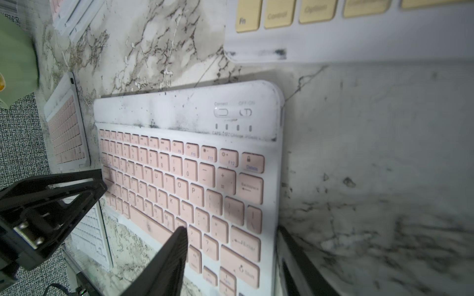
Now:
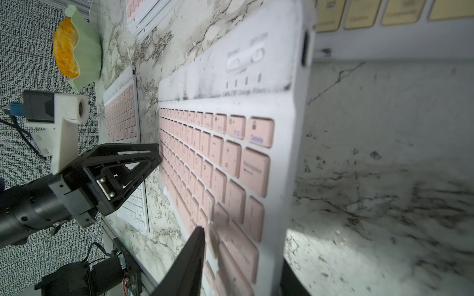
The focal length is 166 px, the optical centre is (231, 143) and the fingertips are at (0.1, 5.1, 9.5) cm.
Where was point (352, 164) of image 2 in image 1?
[323, 193]
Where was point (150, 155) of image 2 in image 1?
[91, 184]
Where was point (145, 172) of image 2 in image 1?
[86, 205]
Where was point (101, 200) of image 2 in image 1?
[23, 252]
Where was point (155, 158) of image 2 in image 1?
[98, 187]
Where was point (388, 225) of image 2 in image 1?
[370, 266]
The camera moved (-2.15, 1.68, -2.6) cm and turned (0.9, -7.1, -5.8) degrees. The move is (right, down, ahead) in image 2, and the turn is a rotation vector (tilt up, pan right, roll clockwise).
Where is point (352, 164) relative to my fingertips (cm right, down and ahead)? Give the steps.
In image 1: (323, 193)
Lens distortion: small
Corrected for the turn = (323, 193) rotated by (-0.9, 7.1, 5.8) degrees = (346, 211)
Parallax in y = 211 − 164 = 47 px
Pixels from centre = 211 − 143 = 68 px
Depth = (focal length × move down − pixels from centre × move ahead) / parallax = (166 × 1.68 − 68 × (-2.6)) / 47 = (278.88 − (-176.8)) / 47 = 455.68 / 47 = 9.7 cm
Right of the camera = (x − centre x) × depth / focal length = (352 − 231) × 9.7 / 166 = 7.1 cm
Down from the camera = (y − centre y) × depth / focal length = (164 − 143) × 9.7 / 166 = 1.2 cm
Offset = (right, down, depth) − fingertips = (7.1, 1.2, 9.7) − (0.1, 5.1, 9.5) = (7.0, -3.9, 0.2) cm
Between the fingers? no
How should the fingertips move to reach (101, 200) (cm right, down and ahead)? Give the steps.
In image 1: (23, 252)
Lens distortion: small
Corrected for the turn = (23, 252) rotated by (-0.9, 7.1, 5.8) degrees = (59, 223)
Parallax in x = 59 − 101 = -42 px
Pixels from centre = 59 − 231 = -172 px
Depth = (focal length × move right − pixels from centre × move ahead) / parallax = (166 × (-2.15) − (-172) × (-2.6)) / (-42) = (-356.9 − 447.2) / (-42) = -804.1 / (-42) = 19.1 cm
Right of the camera ≈ -14.9 cm
Down from the camera ≈ 6.1 cm
Offset = (right, down, depth) − fingertips = (-14.9, 6.1, 19.1) − (0.1, 5.1, 9.5) = (-15.0, 1.0, 9.6) cm
Between the fingers? no
